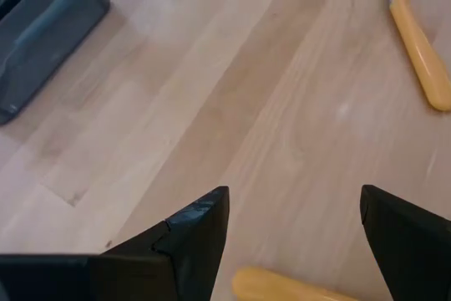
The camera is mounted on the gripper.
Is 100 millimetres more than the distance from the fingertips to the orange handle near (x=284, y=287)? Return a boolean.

True

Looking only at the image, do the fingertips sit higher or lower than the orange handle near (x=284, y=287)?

Higher

